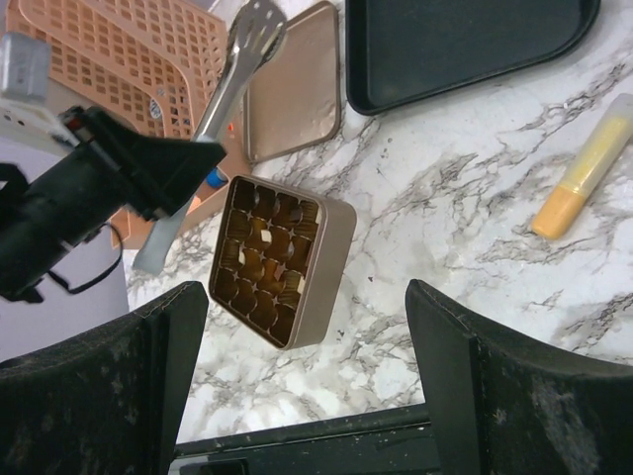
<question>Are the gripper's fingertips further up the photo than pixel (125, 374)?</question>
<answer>yes</answer>
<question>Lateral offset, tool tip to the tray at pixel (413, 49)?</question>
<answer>109 millimeters right</answer>
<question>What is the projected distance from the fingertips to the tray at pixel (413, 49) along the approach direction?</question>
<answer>343 millimeters</answer>
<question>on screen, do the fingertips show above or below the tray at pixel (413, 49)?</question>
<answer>below</answer>
